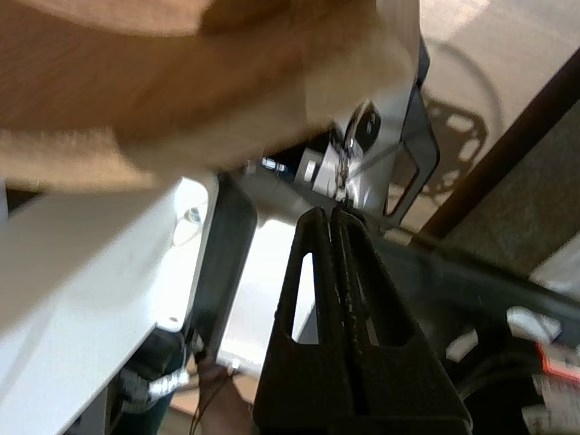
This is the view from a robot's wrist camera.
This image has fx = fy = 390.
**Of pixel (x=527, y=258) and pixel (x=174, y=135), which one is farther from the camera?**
pixel (x=527, y=258)

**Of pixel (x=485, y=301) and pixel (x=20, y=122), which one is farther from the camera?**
pixel (x=485, y=301)

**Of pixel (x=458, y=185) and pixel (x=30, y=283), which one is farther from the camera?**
pixel (x=458, y=185)

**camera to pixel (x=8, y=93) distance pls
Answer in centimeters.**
14.9

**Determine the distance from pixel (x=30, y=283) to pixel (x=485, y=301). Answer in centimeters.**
24.9

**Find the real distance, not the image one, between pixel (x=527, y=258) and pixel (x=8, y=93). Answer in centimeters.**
57.7

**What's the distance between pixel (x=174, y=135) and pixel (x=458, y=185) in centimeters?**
81.0

